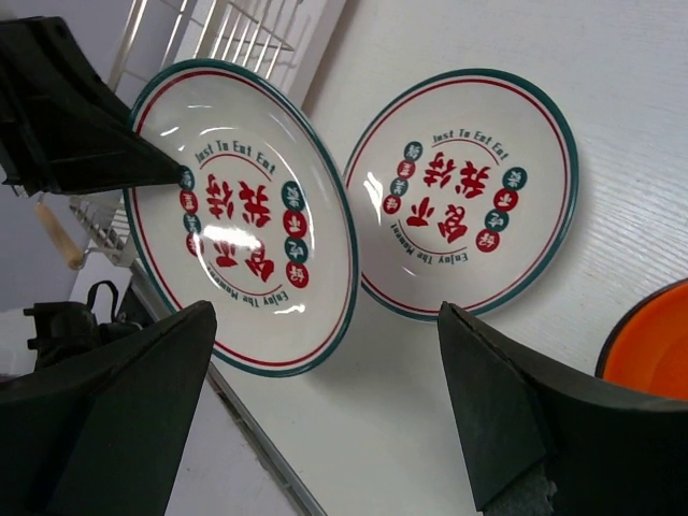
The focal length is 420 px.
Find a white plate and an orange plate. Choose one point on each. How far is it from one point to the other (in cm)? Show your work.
White plate: at (462, 174), depth ~ 33.6 cm
Orange plate: at (643, 357), depth ~ 24.3 cm
Difference across the image ~ 14.9 cm
Depth difference = 33.6 - 24.3 = 9.3 cm
Straight-line distance = sqrt(difference across the image**2 + depth difference**2) = sqrt(14.9**2 + 9.3**2) = 17.6 cm
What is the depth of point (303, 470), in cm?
40.8
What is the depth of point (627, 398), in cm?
6.8
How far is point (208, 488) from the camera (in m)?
0.484
